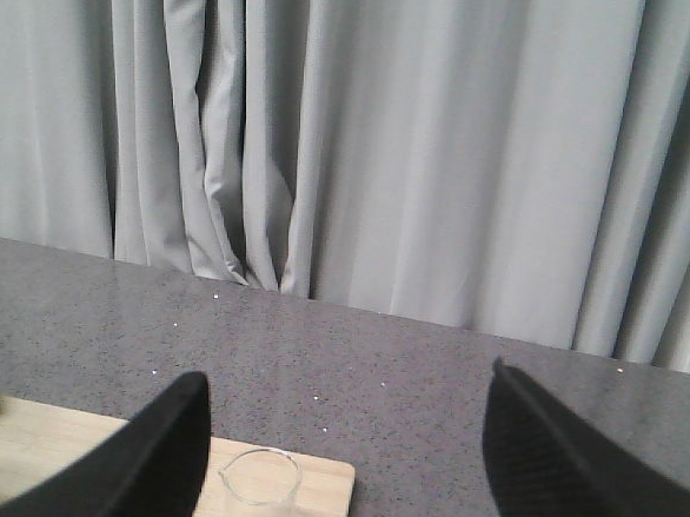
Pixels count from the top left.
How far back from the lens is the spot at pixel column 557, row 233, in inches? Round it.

27 in

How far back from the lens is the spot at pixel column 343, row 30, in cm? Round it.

66 cm

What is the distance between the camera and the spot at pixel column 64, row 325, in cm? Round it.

65 cm

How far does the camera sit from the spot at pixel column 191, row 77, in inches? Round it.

27 in

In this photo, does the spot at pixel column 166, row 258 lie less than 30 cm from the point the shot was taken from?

no

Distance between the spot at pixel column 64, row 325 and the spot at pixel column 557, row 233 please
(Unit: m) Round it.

0.57 m

